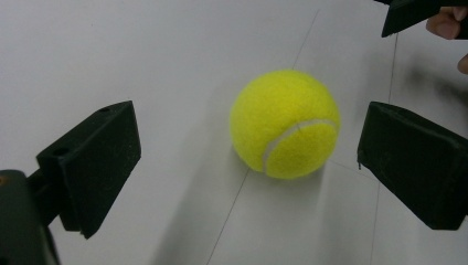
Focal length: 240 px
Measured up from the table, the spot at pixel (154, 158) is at 0.000 meters.
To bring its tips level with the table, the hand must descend 0.067 meters.
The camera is 0.156 meters above the table.
